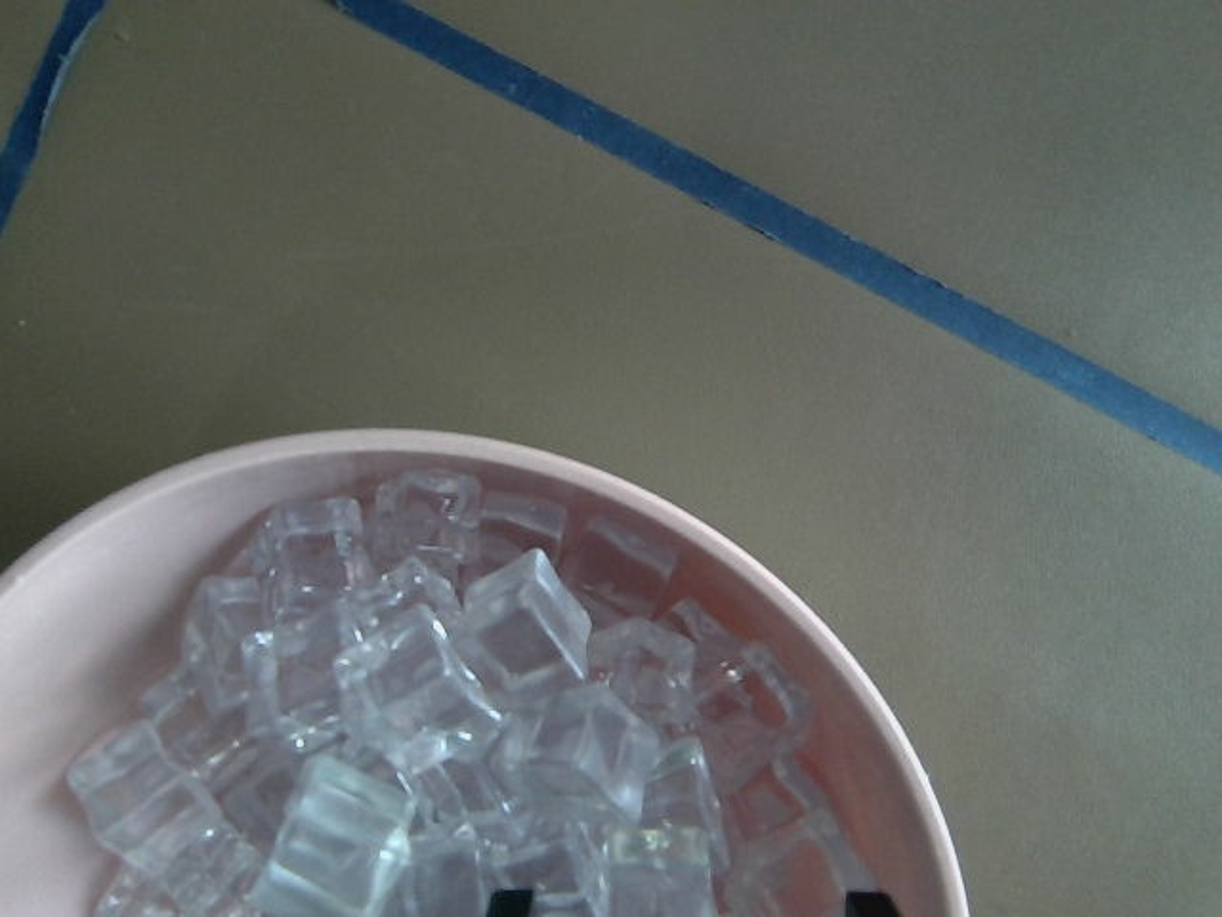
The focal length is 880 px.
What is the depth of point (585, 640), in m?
0.185
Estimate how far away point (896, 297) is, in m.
0.237
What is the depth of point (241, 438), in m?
0.249
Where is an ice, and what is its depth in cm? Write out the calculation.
Location: (337, 860)
Opposite edges: (281, 828), (397, 876)
Size in the image = √((397 − 281)² + (876 − 828)²) = 126 px
Physical size ≈ 2.3 cm
Depth = focal length × physical size / size in the image = 880 × 2.3 / 126 = 16.1 cm
